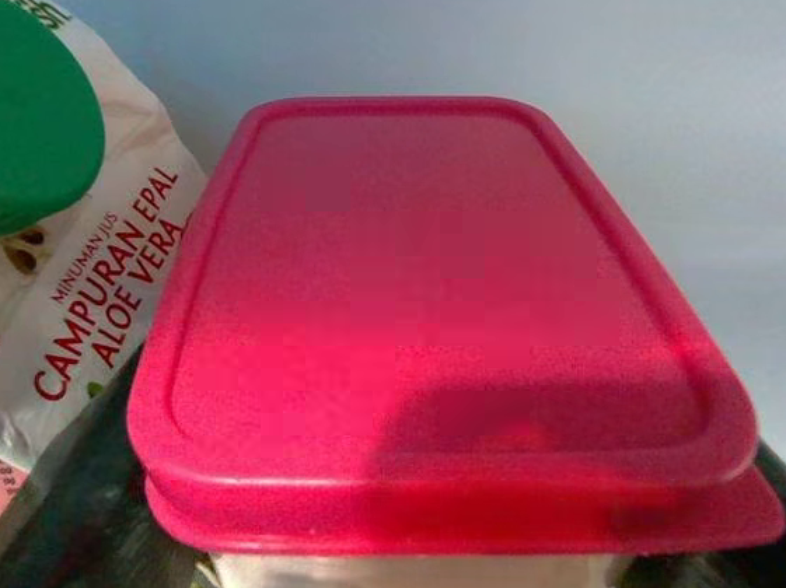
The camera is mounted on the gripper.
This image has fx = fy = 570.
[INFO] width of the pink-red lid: 6.0 centimetres.
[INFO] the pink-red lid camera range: 6.2 centimetres.
